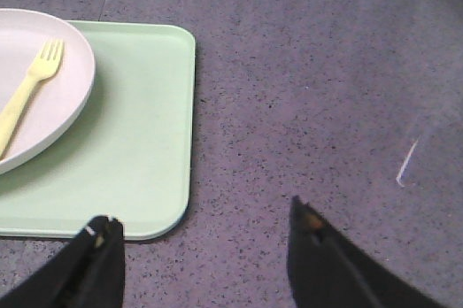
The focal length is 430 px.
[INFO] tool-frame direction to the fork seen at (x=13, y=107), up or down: down
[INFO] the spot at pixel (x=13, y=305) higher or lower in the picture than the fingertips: lower
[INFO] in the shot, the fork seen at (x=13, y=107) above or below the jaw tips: above
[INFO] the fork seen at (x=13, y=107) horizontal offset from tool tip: 16.6 cm to the left
